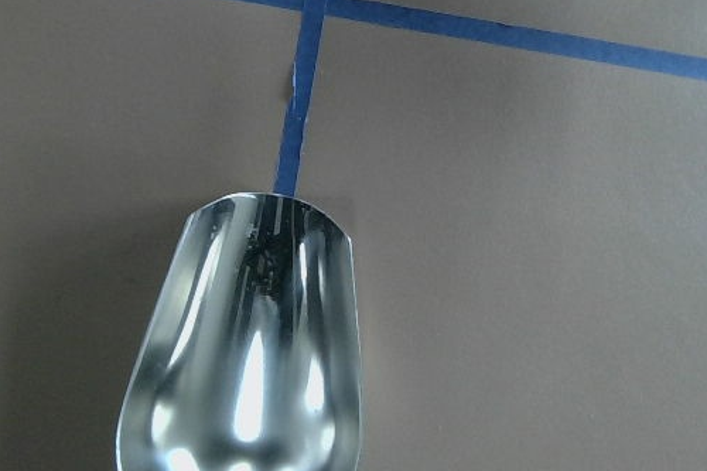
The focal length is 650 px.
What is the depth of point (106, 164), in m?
0.30
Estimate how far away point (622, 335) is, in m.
0.31
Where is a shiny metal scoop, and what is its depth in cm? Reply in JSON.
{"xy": [239, 425], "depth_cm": 27.4}
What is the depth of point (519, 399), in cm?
31.0
